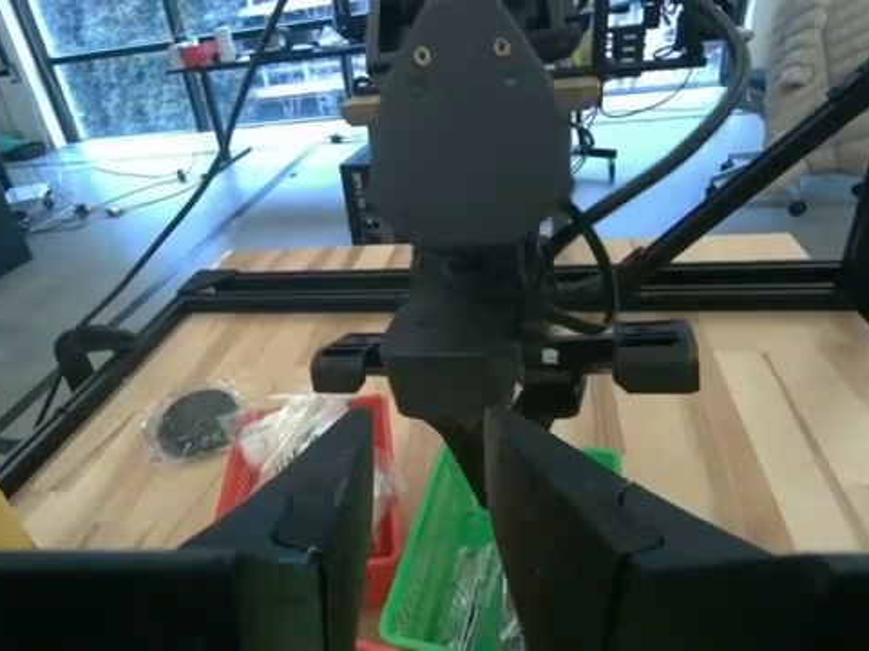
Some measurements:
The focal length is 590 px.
Query: In which direction and by how much should the end effector translate sideways to align with the red basket seen at <241, 478>? (in millimeters) Answer in a sentence.
Result: In the left-right direction, the red basket seen at <241, 478> is displaced from the claw by 110 mm to the left.
Query: Distance of the green basket seen at <455, 525> from the gripper fingertips? (in millimeters) Answer in a sentence.
Result: Right now, the green basket seen at <455, 525> is 305 mm from the gripper tips.
Query: What's the approach distance from the fingertips to the red basket seen at <241, 478>? (in millimeters) Answer in a sentence.
Result: Projected onto the approach axis, the distance from the fingertips to the red basket seen at <241, 478> comes to 250 mm.
Query: Is moving up or moving down in the wrist cam view what aims the gripper at the red basket seen at <241, 478>? Answer in a sentence.
Result: To be aimed dead at the red basket seen at <241, 478>, I should move in my camera view down.
